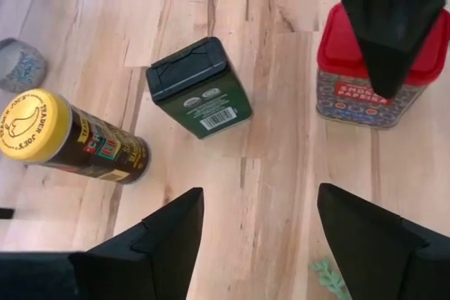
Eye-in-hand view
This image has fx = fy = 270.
The tan-lidded jar at column 52, row 136 — how wide is it in reality?
A) 19.0 centimetres
B) 11.7 centimetres
C) 4.4 centimetres
D) 7.2 centimetres
C
In this picture, how far from the camera is the tan-lidded jar at column 52, row 136?
A) 16.5 centimetres
B) 30.4 centimetres
C) 55.8 centimetres
A
